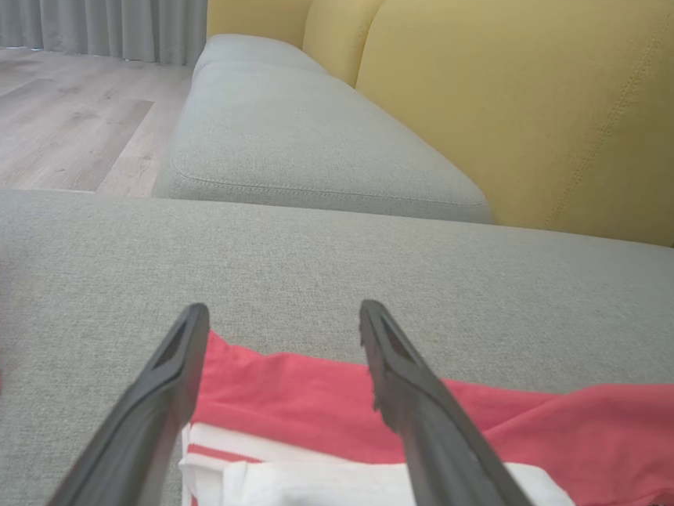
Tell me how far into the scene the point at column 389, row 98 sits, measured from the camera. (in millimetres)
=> ~1247 millimeters
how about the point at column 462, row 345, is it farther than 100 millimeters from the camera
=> yes
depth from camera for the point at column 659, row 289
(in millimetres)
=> ~414 millimeters
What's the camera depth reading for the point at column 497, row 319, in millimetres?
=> ~295 millimeters
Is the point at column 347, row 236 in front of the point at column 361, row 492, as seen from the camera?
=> no
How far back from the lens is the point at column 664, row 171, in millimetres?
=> ~638 millimeters
